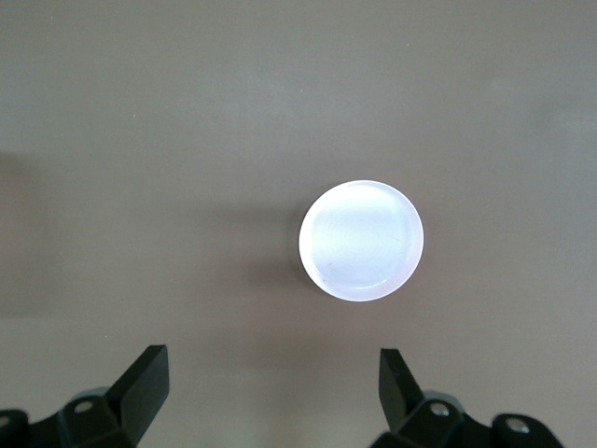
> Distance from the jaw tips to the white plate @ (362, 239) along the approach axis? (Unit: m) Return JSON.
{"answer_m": 0.388}
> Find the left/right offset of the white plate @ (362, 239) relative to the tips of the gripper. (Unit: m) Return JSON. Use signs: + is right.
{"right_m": 0.108}
